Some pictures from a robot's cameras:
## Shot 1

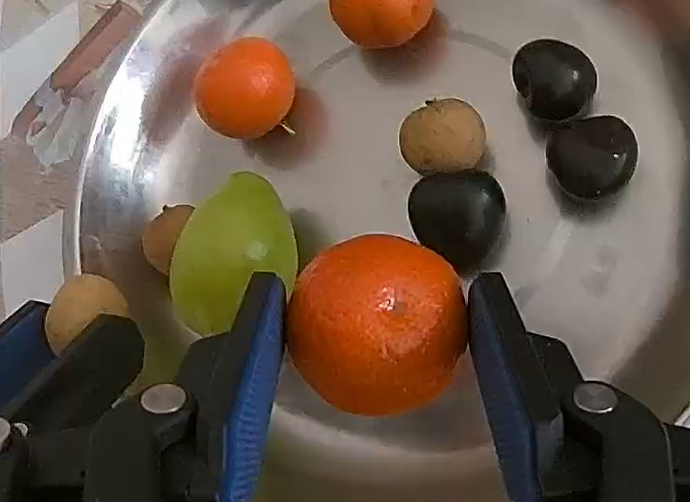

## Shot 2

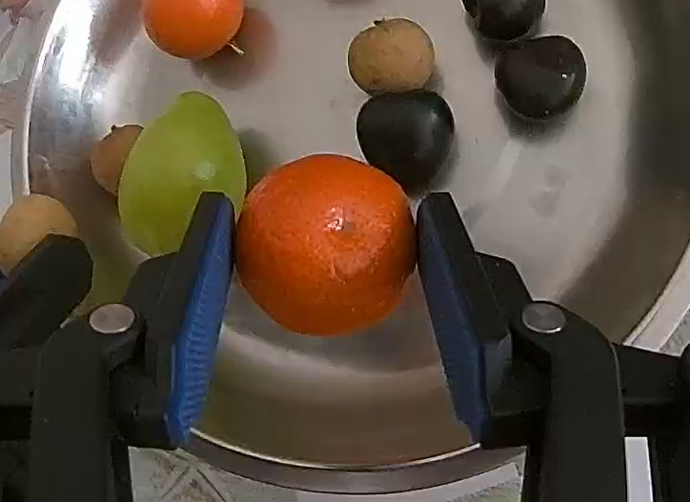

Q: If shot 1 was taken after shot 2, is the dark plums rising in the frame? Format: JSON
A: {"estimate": "no"}
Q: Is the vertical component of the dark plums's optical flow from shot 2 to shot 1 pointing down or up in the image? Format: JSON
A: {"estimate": "down"}
